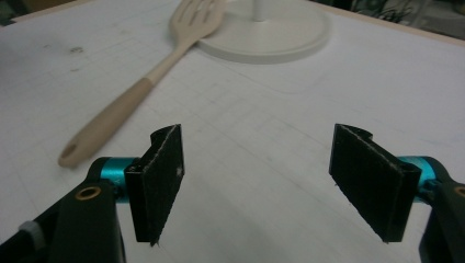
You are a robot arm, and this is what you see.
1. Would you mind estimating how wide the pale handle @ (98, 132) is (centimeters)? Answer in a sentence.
Width-wise, the pale handle @ (98, 132) comes in at 2.1 centimeters.
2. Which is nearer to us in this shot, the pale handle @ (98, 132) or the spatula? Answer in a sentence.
Between the spatula and the pale handle @ (98, 132), the nearer to the camera turns out to be the pale handle.
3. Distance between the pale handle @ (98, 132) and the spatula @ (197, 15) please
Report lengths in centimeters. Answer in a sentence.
The real-world distance between the pale handle @ (98, 132) and the spatula @ (197, 15) is approximately 21.6 centimeters.
